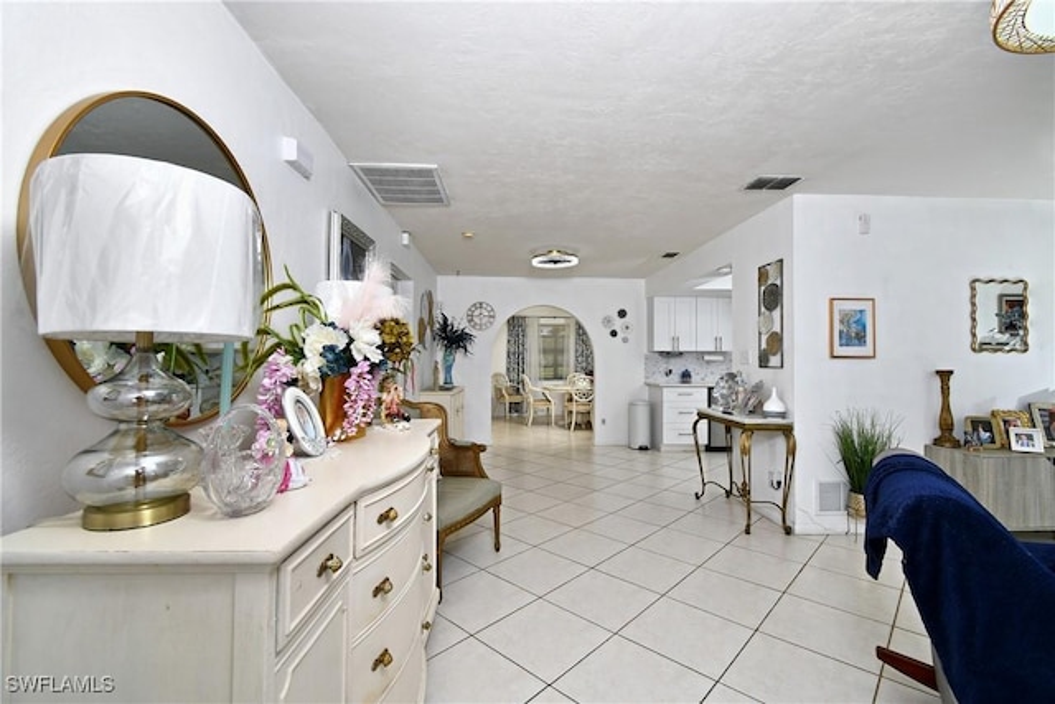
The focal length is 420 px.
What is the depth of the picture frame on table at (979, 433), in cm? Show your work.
Endpoints: (963, 432), (996, 432)
True size ≈ 23.0 cm
Apparent size = 996 - 963 = 33 px
Depth = focal length × true size / apparent size = 420 × 23.0 / 33 = 292.7 cm
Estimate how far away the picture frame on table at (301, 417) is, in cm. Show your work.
Endpoints: (292, 386), (316, 457)
True size ≈ 22.7 cm
Apparent size = √((316 - 292)² + (457 - 386)²) = 75 px
Depth = focal length × true size / apparent size = 420 × 22.7 / 75 = 127.1 cm
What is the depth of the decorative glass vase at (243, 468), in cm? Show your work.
Endpoints: (243, 403), (243, 516)
True size ≈ 22.3 cm
Apparent size = 516 - 403 = 113 px
Depth = focal length × true size / apparent size = 420 × 22.3 / 113 = 82.9 cm
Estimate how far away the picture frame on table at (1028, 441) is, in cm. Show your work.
Endpoints: (1009, 440), (1044, 440)
True size ≈ 24.0 cm
Apparent size = 1044 - 1009 = 35 px
Depth = focal length × true size / apparent size = 420 × 24.0 / 35 = 288.0 cm
